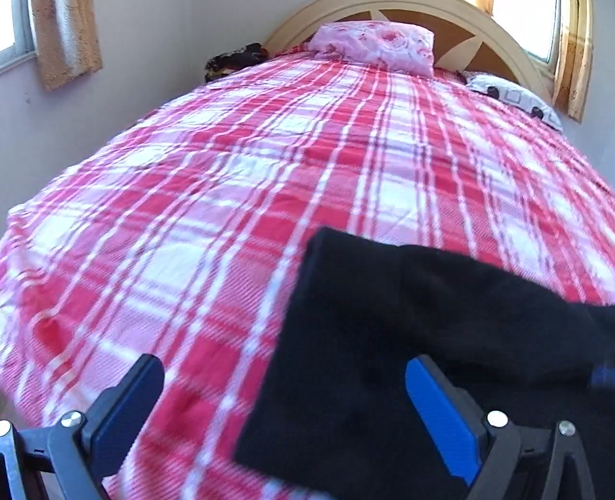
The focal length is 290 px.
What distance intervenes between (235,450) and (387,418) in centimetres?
8.6

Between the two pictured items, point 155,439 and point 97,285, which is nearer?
point 155,439

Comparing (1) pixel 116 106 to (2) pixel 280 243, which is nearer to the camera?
(2) pixel 280 243

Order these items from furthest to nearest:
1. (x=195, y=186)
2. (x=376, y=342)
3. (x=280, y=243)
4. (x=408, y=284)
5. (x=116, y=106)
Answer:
(x=116, y=106), (x=195, y=186), (x=280, y=243), (x=408, y=284), (x=376, y=342)

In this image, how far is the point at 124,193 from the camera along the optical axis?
10.92 inches

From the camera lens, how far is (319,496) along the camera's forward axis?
114 millimetres

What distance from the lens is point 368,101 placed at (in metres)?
0.570

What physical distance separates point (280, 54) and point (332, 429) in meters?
1.712

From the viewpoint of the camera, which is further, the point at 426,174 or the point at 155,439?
the point at 426,174

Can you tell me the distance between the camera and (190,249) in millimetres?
226

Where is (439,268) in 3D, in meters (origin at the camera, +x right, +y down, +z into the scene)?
(0.107, 0.013, 0.221)

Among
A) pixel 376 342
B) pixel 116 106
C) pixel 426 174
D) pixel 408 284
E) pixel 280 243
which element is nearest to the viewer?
pixel 376 342

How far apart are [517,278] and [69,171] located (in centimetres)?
61.7

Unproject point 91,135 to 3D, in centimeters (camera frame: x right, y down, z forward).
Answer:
(-97.2, -55.7, 100.6)

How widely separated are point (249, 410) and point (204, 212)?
0.595 feet

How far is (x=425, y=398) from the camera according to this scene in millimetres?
90

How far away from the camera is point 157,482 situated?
0.106 meters

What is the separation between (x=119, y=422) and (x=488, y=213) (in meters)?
0.386

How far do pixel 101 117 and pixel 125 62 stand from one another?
1.067 ft

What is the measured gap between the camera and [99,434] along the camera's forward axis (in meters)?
0.051

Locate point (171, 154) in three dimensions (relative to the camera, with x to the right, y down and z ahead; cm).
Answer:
(-17.8, -13.2, 34.6)

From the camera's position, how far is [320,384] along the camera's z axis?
155 mm

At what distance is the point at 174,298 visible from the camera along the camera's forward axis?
0.195 metres
